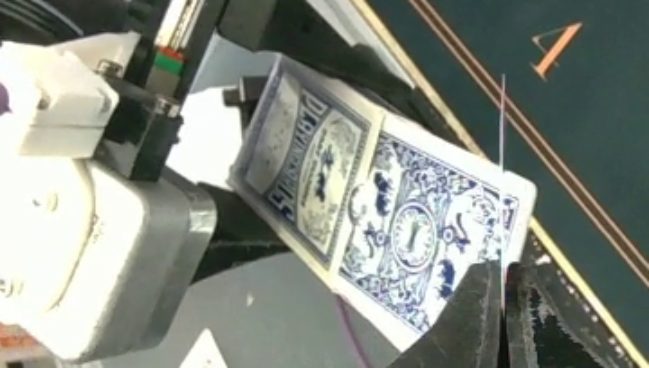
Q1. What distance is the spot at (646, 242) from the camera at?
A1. 43.6 centimetres.

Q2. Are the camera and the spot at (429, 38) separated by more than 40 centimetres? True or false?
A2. True.

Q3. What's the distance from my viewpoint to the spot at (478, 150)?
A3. 53.9 centimetres.

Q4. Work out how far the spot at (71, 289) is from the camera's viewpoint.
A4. 17.8 centimetres.

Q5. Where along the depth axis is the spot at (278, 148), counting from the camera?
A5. 31.3 centimetres.

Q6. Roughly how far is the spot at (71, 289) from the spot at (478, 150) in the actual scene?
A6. 39.6 centimetres.

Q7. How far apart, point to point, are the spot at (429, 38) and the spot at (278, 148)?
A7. 29.8 centimetres.

